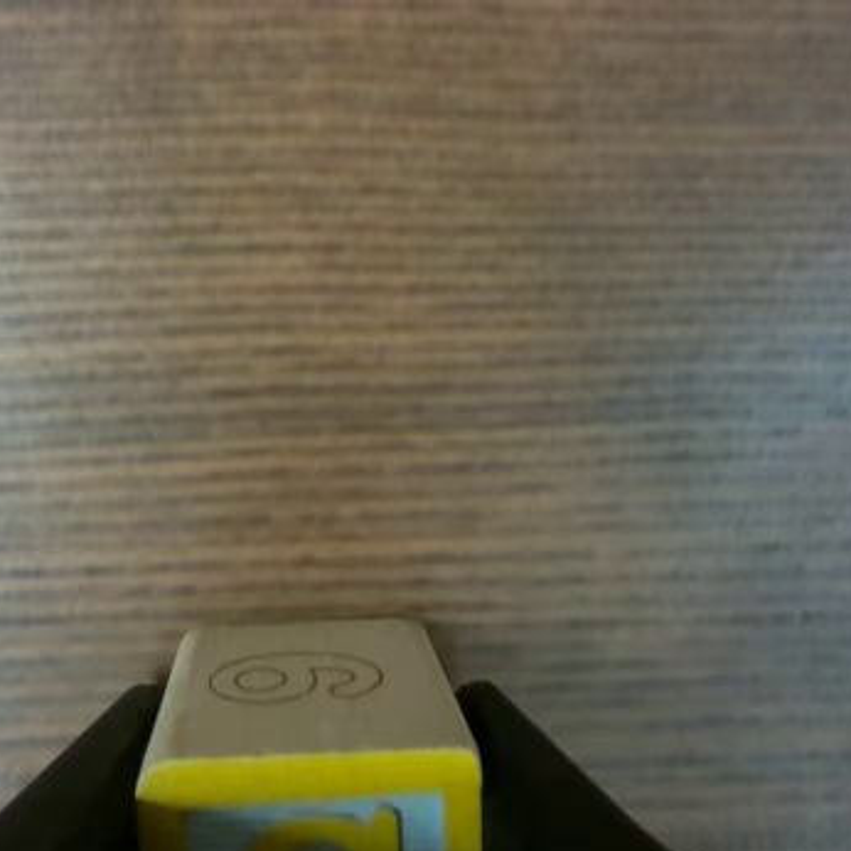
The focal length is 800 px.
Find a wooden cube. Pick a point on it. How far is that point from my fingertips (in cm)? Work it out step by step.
Where the fingertips would meet: pixel (309, 727), depth: about 9.5 cm
Wooden cube: pixel (311, 758), depth: about 6.9 cm
Forward = object depth - fingertip depth = 6.9 - 9.5 = -2.6 cm
Right of the fingertips: about 0.0 cm
Down from the fingertips: about -0.6 cm
Total distance = sqrt(forward^2 + right^2 + down^2) = sqrt((-2.6)^2 + 0.0^2 + (-0.6)^2) = 2.7 cm
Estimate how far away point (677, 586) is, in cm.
10.2
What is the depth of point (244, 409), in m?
0.096
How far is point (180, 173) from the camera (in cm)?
9.2
